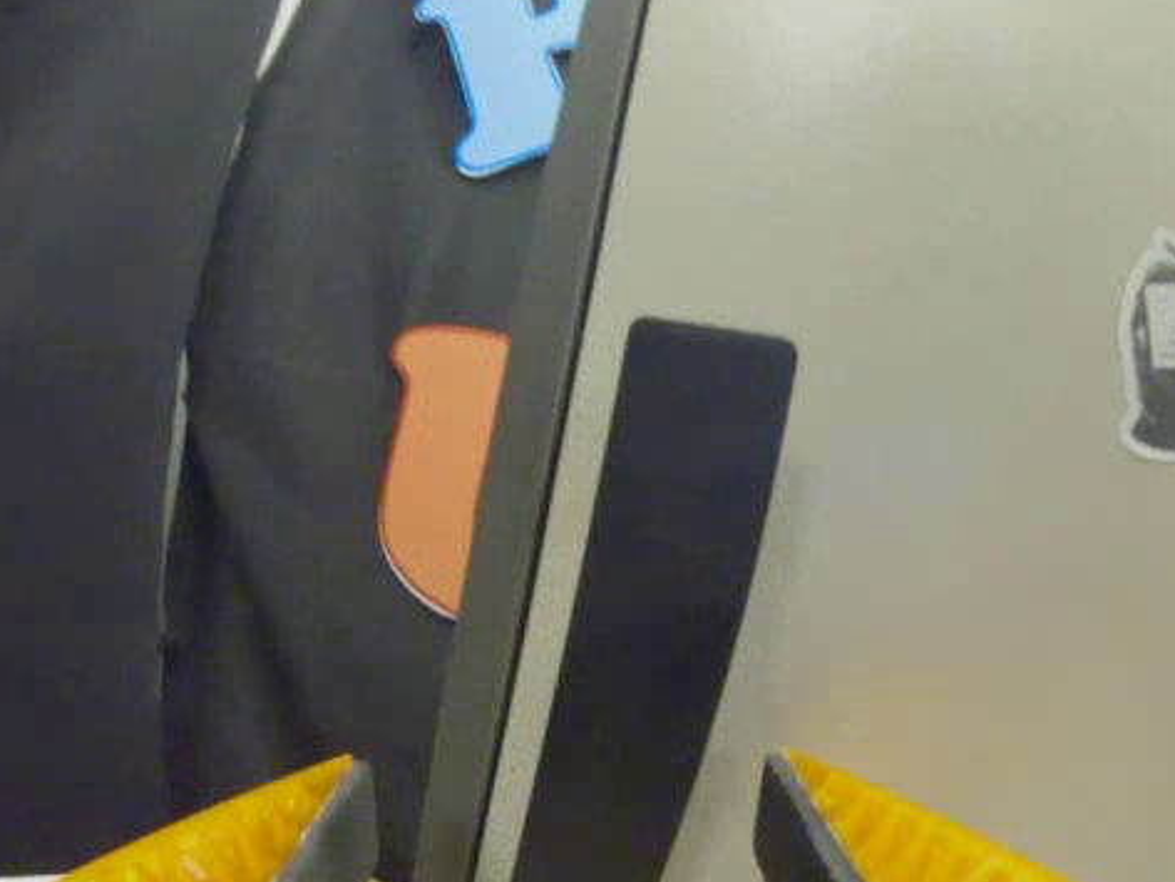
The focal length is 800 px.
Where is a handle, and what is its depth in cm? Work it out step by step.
Position in the image: (652, 632)
Edge pixels: (573, 622), (731, 656)
Apparent span = sqrt((731 - 573)^2 + (656 - 622)^2) = 162 px
Real span ≈ 2.7 cm
Depth = focal length * real span / apparent span = 800 * 2.7 / 162 = 13.3 cm
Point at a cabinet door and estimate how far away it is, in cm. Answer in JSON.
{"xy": [1074, 545], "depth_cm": 12.8}
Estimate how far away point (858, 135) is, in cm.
14.6
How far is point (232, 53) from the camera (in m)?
0.747
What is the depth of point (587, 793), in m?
0.131
